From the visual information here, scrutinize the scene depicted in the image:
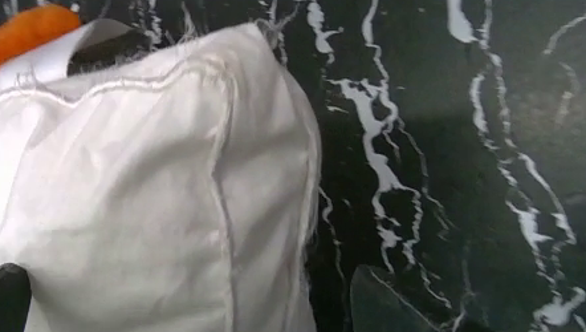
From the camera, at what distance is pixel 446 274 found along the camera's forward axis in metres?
0.287

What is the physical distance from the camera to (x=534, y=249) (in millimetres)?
269

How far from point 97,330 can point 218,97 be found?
66mm

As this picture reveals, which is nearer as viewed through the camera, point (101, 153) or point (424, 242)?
point (101, 153)

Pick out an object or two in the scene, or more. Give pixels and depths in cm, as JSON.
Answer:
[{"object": "pillow", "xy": [105, 177], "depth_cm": 13.4}]

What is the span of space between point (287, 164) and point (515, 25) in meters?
0.168

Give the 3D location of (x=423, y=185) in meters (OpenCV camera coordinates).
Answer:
(0.063, 0.010, 0.293)

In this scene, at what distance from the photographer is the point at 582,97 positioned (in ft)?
0.858

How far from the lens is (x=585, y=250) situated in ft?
0.854

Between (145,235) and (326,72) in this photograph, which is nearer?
(145,235)

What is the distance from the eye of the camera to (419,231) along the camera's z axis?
0.294 meters

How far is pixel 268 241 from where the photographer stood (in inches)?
5.98

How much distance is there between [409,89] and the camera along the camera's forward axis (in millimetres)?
297

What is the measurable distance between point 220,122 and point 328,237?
190 millimetres

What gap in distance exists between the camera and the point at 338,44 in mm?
314

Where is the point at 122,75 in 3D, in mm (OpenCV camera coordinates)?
(-44, -23, 146)

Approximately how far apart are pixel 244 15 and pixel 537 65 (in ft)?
0.523
